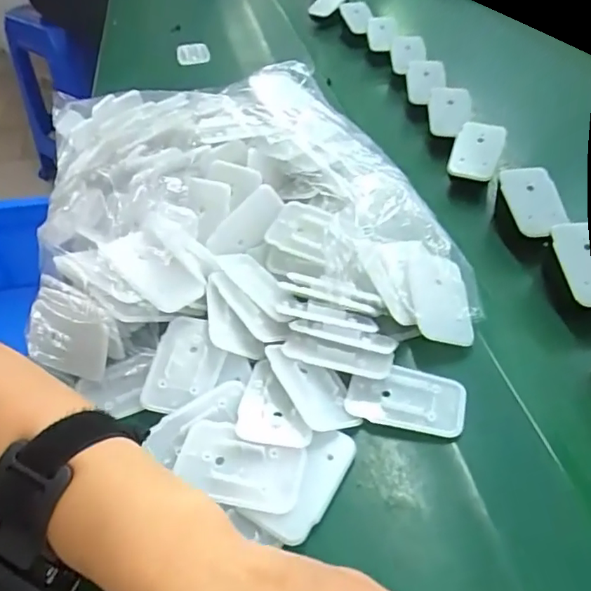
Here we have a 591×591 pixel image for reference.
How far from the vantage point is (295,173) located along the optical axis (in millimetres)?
410

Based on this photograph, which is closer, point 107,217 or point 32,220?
point 107,217

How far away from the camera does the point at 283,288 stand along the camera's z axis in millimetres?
361

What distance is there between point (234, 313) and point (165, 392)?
67 millimetres

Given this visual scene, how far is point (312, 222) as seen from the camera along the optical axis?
388 mm

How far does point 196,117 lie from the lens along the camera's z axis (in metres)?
0.418

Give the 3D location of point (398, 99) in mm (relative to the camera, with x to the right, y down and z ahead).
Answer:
(123, -235, 626)

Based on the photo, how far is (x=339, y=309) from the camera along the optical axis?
1.110 ft

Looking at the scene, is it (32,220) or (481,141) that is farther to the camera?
(32,220)

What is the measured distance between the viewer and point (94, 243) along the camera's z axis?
366 mm

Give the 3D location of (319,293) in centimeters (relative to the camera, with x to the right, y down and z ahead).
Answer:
(1.6, -0.1, 34.8)

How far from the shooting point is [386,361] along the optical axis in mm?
325

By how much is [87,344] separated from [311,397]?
0.492ft

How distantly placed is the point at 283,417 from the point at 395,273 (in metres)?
0.114

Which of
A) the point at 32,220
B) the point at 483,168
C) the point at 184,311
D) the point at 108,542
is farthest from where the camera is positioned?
the point at 32,220

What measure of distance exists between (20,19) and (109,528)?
1.482m

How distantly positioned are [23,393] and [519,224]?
0.354 m

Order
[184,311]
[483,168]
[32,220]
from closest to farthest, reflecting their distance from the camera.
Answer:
[184,311] → [483,168] → [32,220]

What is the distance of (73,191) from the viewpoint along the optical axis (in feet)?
1.326

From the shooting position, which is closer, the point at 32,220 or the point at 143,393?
the point at 143,393

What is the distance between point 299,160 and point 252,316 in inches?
5.24

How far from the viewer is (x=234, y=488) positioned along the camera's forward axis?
0.917 feet

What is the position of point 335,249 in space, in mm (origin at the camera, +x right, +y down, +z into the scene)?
(26, -30, 344)
